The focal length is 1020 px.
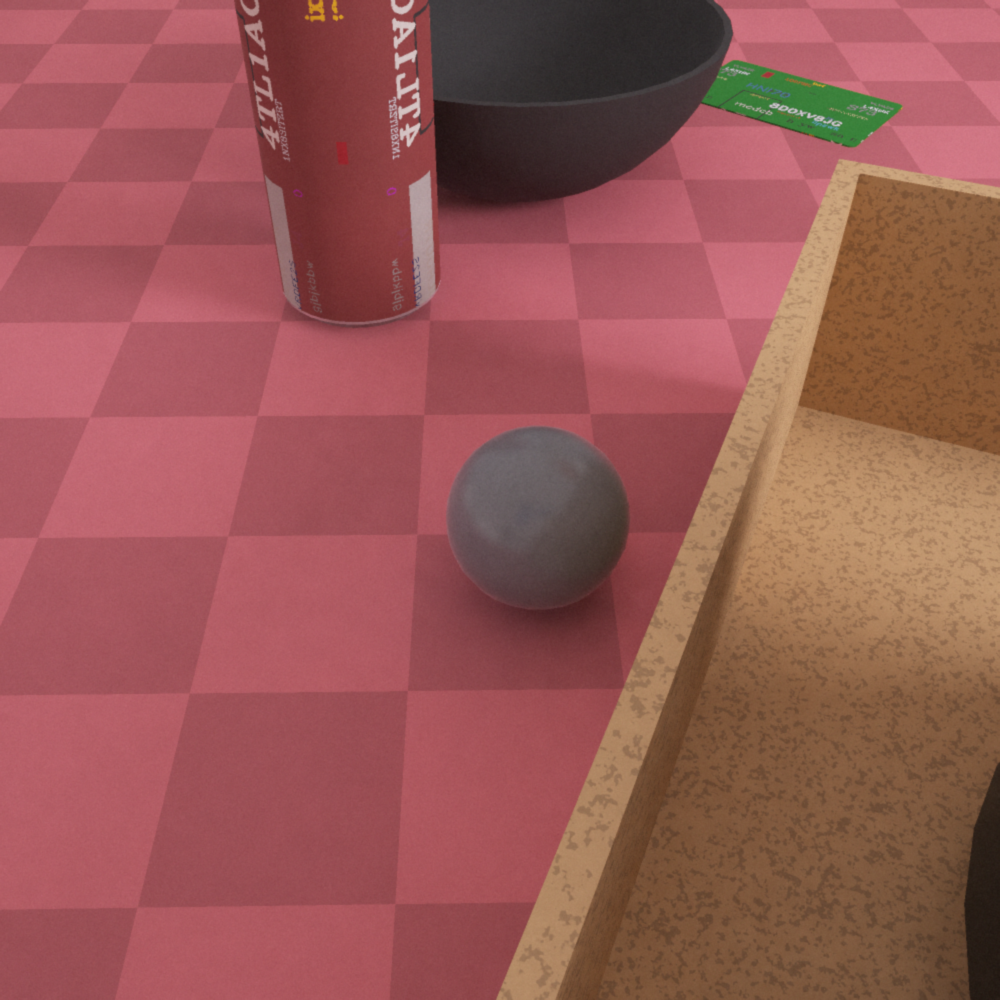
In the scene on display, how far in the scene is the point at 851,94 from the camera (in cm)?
46.2

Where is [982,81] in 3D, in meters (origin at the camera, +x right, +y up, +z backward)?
(0.226, 0.196, -0.476)

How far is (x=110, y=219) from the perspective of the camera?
379 millimetres

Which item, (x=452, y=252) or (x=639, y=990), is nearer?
(x=639, y=990)

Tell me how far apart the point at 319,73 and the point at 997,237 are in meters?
0.176

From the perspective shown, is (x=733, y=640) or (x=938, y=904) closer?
(x=938, y=904)

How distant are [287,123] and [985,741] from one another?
0.234 metres

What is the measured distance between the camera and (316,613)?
244 millimetres

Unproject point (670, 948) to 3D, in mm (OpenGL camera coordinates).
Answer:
(31, -81, -184)

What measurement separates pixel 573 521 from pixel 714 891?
3.06 inches

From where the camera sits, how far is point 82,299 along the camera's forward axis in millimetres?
341

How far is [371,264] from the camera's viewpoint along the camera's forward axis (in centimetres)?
31.0

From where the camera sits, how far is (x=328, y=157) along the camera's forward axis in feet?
0.935

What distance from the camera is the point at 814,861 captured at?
19.6 centimetres

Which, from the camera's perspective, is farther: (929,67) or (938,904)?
(929,67)

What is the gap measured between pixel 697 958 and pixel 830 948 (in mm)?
24

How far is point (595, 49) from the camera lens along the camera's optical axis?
17.12 inches

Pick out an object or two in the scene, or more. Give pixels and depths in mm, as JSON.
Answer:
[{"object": "ball", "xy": [537, 517], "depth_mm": 216}]
